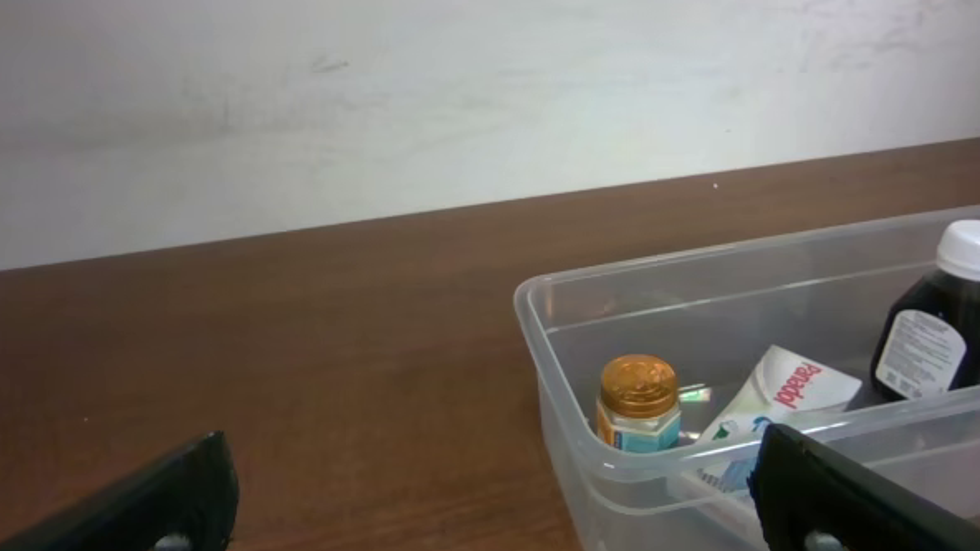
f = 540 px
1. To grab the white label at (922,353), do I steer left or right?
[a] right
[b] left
[a] right
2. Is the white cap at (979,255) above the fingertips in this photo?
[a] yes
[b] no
[a] yes
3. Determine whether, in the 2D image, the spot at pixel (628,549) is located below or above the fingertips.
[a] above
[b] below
[b] below
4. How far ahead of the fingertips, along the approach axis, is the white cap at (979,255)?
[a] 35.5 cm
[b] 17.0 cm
[b] 17.0 cm
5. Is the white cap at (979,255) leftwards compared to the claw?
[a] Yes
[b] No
[b] No
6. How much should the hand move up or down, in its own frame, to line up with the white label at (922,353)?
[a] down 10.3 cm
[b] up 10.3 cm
[a] down 10.3 cm
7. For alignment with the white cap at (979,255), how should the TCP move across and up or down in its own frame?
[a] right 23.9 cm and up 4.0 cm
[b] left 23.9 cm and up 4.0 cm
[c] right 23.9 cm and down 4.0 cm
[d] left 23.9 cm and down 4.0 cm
[c] right 23.9 cm and down 4.0 cm
